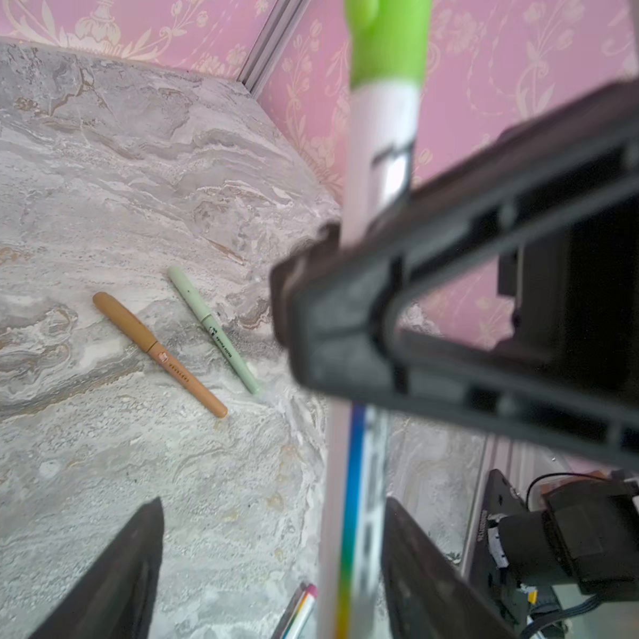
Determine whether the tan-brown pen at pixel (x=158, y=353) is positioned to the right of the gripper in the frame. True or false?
false

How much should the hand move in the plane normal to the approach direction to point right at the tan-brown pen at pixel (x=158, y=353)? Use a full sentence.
Aligning the claw with the tan-brown pen at pixel (x=158, y=353) in gripper coordinates takes 90mm left and 69mm down.

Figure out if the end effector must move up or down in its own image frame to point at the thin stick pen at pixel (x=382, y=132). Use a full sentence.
As shown by the wrist cam, the gripper reaches the thin stick pen at pixel (x=382, y=132) in aim by moving up.

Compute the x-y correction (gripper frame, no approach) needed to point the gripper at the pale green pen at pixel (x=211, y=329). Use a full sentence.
The in-plane displacement from the gripper axis to the pale green pen at pixel (x=211, y=329) amounts to 55mm left and 75mm down.

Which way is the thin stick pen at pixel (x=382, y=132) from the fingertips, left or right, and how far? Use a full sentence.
The left/right gap between the gripper fingers and the thin stick pen at pixel (x=382, y=132) measures 15mm right.

